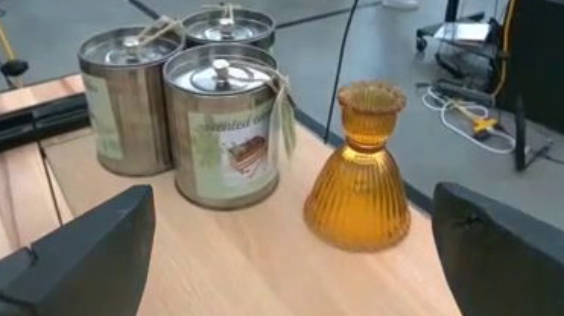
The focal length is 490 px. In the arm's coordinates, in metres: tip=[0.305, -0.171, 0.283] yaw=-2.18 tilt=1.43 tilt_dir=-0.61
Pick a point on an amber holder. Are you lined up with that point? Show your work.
Amber holder: pixel (361, 169)
Spot straight below the gripper: below the picture
Error right in the picture ≈ 0.056 m
Error up in the picture ≈ 0.163 m
Picture right, in the arm's axes = (cos(yaw), sin(yaw)) = (cos(-2.18), sin(-2.18)) = (-0.572, -0.820)
Picture up, in the arm's axes = (-sin(yaw), cos(yaw)) = (0.820, -0.572)
Move = error right · picture right + error up · picture up = 0.056 · (-0.572, -0.820) + 0.163 · (0.820, -0.572) = (0.102, -0.139) m
Target = tip + move = (0.305, -0.171) + (0.102, -0.139) = (0.407, -0.310) m
Length of the move = √(0.102² + (-0.139)²) = 0.172 m
Lined up (within 0.02 m)? 0.172 ≥ 0.02, so no
